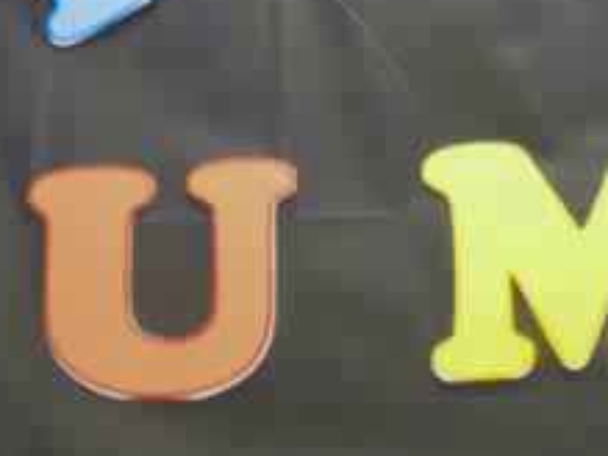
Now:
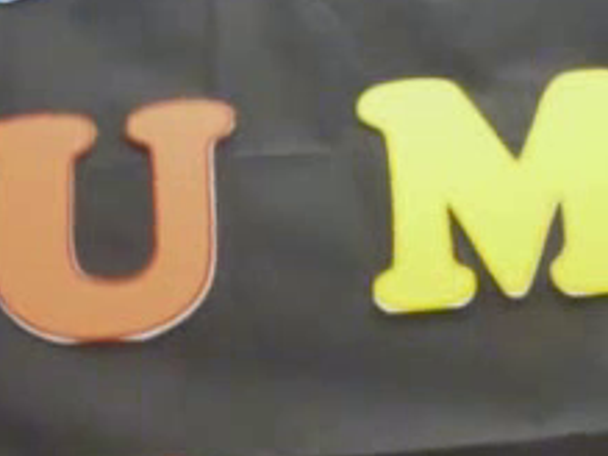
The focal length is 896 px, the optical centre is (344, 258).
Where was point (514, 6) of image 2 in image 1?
[584, 67]
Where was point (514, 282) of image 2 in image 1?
[574, 354]
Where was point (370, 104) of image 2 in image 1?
[435, 167]
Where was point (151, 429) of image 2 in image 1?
out of view
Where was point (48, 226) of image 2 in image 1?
[106, 281]
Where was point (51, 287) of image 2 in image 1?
[108, 343]
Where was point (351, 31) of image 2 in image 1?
[417, 89]
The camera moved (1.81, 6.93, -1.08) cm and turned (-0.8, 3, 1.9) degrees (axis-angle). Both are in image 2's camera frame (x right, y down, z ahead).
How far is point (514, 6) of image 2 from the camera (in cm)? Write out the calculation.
Same point in image 1: (584, 67)
Lens distortion: too large to triangulate
Depth ≈ 104.7 cm
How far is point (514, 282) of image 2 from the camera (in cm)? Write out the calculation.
Same point in image 1: (574, 354)
Lens distortion: too large to triangulate
Depth ≈ 99.9 cm
